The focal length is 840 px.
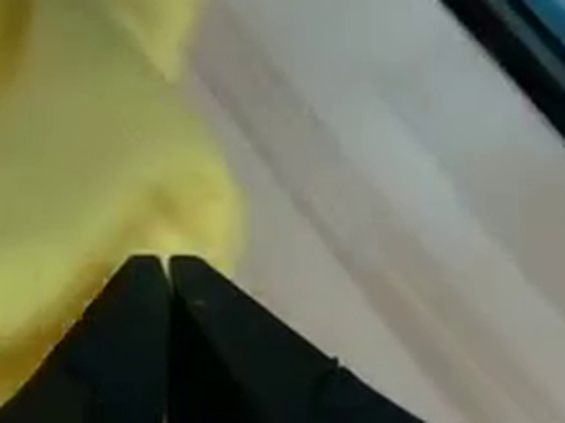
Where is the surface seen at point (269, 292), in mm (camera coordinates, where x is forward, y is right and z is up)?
(223, -4, -21)

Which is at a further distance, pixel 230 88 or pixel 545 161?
pixel 545 161

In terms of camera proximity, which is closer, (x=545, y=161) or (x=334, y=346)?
(x=334, y=346)

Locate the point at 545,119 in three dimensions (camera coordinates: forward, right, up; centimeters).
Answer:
(28.4, 7.9, 2.9)

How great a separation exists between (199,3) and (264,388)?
199 mm

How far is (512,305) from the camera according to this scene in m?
0.25

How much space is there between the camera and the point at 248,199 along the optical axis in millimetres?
232

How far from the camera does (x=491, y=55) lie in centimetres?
28.7

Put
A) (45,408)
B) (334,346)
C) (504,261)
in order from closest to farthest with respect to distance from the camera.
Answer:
(45,408) < (334,346) < (504,261)

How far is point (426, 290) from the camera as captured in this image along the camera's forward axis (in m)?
0.24

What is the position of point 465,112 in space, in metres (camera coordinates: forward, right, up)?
(0.273, 0.054, 0.031)

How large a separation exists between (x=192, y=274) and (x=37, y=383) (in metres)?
0.03

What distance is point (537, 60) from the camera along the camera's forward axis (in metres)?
0.29

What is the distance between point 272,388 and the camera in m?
0.07

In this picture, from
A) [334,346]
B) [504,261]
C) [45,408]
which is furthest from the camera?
[504,261]

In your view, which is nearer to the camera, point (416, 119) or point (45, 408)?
point (45, 408)

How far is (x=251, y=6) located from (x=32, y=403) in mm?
211

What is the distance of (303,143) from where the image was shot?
0.808 feet

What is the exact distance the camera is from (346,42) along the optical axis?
0.878ft

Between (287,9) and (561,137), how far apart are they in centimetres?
9.4

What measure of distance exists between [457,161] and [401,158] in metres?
0.02

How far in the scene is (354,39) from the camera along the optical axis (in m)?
0.27
